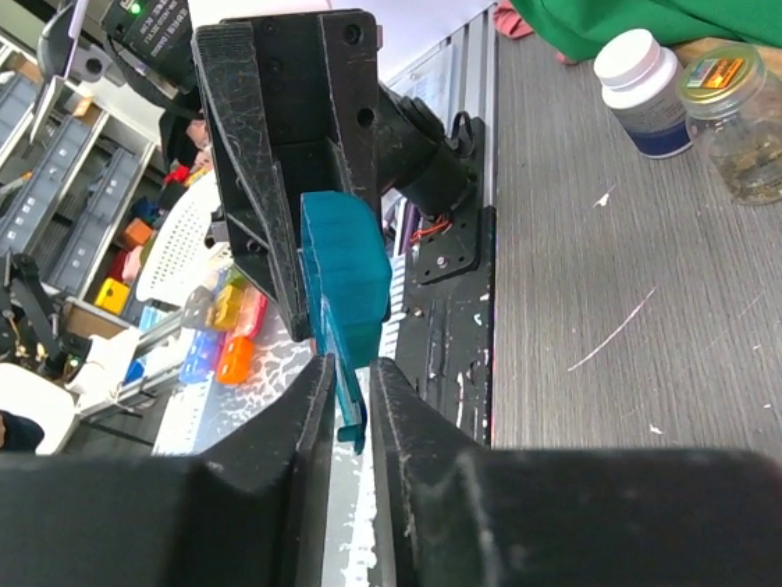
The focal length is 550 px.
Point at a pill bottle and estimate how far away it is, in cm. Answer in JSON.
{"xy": [637, 70], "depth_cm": 35.4}
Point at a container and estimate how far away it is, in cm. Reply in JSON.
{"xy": [743, 118], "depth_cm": 29.3}
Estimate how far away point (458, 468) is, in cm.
3.4
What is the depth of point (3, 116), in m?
3.668
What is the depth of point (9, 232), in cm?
341.4
